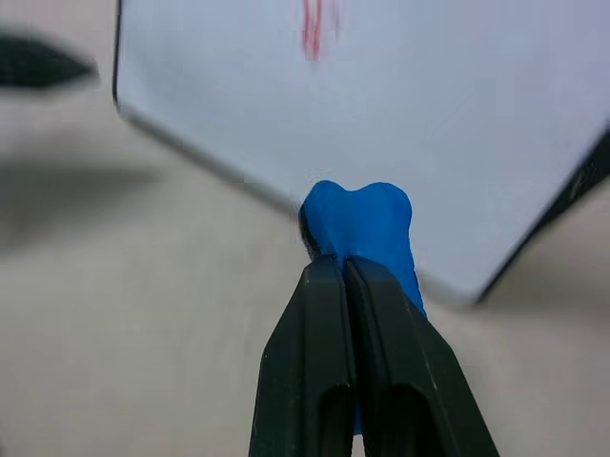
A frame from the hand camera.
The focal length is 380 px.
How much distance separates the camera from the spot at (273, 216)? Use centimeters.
24.9 cm
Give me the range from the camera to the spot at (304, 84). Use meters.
0.210 m
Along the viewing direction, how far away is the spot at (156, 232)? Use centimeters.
22.1 cm
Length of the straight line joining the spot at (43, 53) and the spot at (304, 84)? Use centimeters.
13.9 cm
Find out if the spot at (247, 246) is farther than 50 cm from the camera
no
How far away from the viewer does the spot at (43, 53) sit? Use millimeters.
195 mm
